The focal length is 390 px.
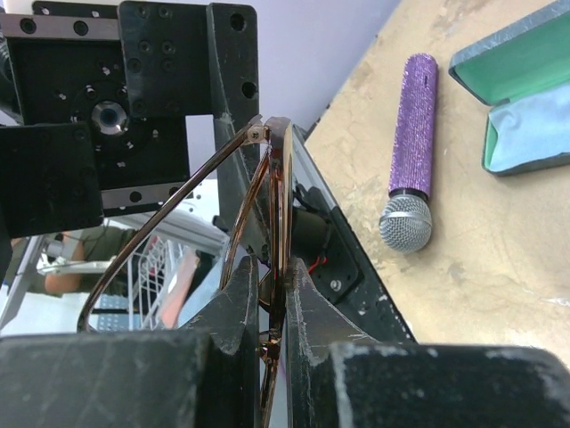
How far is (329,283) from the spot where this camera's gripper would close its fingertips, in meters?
0.343

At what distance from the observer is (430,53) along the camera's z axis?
49.0 cm

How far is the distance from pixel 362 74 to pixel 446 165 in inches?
10.61

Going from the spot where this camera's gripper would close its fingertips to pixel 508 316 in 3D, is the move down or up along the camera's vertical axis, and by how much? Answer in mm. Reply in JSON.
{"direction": "down", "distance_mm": 52}

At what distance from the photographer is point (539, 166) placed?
314 mm

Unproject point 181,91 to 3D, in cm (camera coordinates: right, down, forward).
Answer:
(-5.0, -5.9, 18.7)

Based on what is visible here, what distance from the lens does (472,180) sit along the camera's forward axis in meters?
0.373

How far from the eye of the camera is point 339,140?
60.1 cm

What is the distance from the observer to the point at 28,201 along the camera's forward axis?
0.170 meters

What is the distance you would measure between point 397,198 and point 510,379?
1.208 ft

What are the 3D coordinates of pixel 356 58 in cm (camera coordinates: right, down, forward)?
(12.6, -27.5, 68.8)

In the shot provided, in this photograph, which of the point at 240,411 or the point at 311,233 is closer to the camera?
the point at 240,411

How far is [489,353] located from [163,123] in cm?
19.5

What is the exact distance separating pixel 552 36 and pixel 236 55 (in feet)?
0.791

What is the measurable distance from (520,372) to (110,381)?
0.034m

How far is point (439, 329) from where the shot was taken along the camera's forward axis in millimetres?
346

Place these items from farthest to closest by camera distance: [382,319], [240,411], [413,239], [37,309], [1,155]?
[37,309]
[382,319]
[413,239]
[1,155]
[240,411]

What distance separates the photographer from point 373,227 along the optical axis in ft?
1.529

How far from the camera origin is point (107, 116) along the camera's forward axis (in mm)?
189

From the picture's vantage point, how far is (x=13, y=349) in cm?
3.3

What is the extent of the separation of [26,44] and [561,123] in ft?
1.179

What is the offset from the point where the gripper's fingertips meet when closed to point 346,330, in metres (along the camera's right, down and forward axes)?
(0.018, -0.005, -0.069)

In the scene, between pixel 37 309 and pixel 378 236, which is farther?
pixel 37 309

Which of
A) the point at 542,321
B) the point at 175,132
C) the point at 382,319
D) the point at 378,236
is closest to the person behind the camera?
the point at 175,132

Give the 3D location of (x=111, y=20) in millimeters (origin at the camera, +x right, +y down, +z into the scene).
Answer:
(-79, -88, 174)

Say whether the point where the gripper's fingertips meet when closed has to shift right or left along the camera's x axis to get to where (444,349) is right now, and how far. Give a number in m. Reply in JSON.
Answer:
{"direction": "right", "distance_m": 0.019}

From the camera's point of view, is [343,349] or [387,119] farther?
[387,119]
